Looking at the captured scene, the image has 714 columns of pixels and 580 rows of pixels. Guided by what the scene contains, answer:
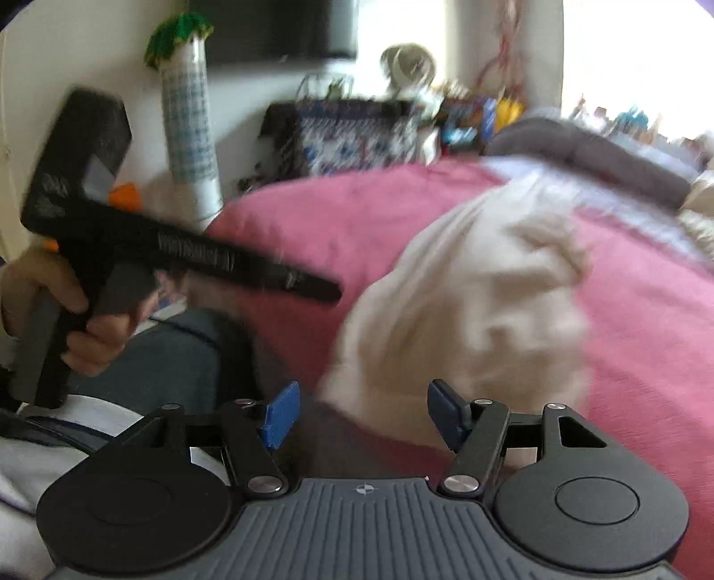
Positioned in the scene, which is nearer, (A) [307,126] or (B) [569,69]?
(A) [307,126]

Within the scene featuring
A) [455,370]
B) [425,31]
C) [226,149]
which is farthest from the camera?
[425,31]

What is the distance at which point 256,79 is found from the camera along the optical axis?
1.166 metres

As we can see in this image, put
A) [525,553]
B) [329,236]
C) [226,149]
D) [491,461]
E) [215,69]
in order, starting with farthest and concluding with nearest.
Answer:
1. [226,149]
2. [215,69]
3. [329,236]
4. [491,461]
5. [525,553]

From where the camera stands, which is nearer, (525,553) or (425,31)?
(525,553)

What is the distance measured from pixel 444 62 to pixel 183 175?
203.6 cm

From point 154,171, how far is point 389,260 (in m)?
1.242

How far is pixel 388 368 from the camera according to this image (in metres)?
0.227

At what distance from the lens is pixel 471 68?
2.109 m

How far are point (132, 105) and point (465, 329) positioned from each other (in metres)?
1.353

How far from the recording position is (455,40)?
1863 mm

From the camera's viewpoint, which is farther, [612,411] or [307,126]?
[307,126]

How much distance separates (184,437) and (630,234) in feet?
2.461

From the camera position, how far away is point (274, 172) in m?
1.389

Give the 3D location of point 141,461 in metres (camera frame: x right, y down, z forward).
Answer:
(-0.048, 0.033, 0.053)

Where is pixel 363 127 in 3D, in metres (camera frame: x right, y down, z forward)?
(-0.011, -0.847, 1.416)

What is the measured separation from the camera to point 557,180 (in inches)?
30.55

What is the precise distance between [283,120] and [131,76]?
26.94 inches

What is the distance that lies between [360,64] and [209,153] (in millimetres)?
1071

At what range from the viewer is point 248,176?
1.399 metres

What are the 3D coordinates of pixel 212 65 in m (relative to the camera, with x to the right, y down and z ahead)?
(-0.592, -0.933, 0.932)

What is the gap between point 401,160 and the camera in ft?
5.350

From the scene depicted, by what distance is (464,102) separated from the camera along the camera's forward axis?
1.764 metres
